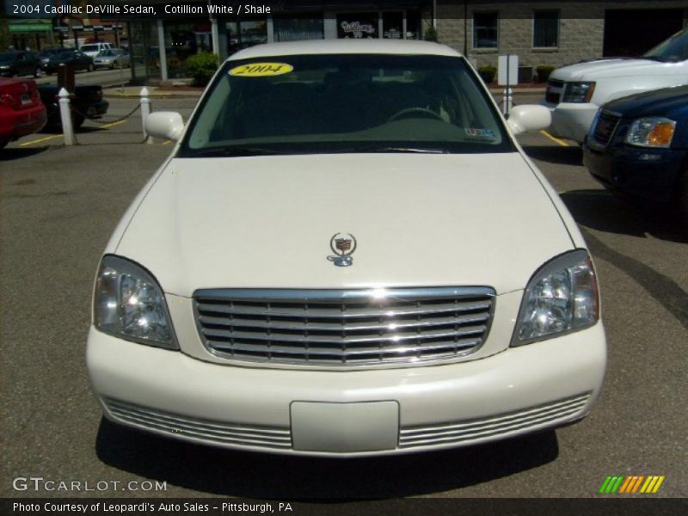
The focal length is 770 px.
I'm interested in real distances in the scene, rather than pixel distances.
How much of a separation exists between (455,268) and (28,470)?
188cm

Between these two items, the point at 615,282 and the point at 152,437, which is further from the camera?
the point at 615,282

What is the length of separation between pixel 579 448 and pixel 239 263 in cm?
163

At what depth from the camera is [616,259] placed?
592 centimetres

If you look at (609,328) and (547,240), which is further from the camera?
(609,328)

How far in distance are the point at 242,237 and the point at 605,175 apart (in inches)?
187

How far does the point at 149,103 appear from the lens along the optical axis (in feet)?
44.7

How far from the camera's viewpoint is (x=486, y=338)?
2709 millimetres

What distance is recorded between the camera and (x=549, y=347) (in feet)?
9.05

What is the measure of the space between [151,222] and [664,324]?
3.07m

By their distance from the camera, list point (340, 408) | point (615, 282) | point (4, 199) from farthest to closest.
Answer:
point (4, 199), point (615, 282), point (340, 408)

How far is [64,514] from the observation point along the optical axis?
9.31ft

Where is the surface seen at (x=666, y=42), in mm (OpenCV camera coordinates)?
(4494, -3006, 10797)

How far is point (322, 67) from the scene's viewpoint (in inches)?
172

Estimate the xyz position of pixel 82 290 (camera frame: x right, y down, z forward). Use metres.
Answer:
(-1.81, 0.22, 5.36)

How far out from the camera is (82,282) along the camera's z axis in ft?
18.2

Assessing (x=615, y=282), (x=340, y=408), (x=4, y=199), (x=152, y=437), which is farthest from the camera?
(x=4, y=199)

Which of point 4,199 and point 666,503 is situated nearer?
point 666,503

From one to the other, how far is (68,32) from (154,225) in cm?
7816

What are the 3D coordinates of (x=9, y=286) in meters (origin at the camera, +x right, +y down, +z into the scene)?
(-2.39, 0.21, 5.52)

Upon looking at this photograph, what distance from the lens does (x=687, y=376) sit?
3.86 m

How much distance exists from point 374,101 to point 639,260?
281 centimetres

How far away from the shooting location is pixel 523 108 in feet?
15.4
